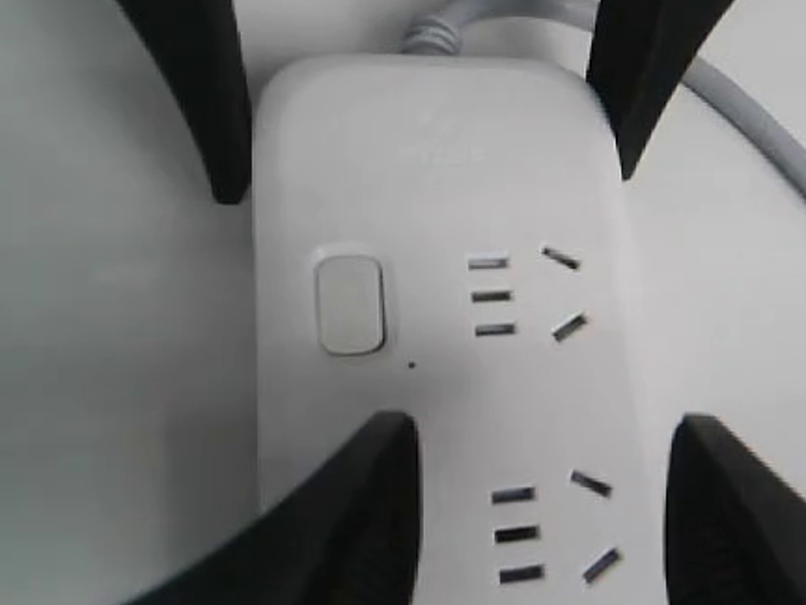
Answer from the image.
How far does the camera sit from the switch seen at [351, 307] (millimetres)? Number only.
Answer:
159
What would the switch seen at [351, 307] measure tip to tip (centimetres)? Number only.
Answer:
1.8
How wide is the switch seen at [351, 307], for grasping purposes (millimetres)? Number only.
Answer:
11
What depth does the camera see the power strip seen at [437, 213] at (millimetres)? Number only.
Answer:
169
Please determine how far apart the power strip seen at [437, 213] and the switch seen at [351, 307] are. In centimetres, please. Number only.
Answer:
2.4
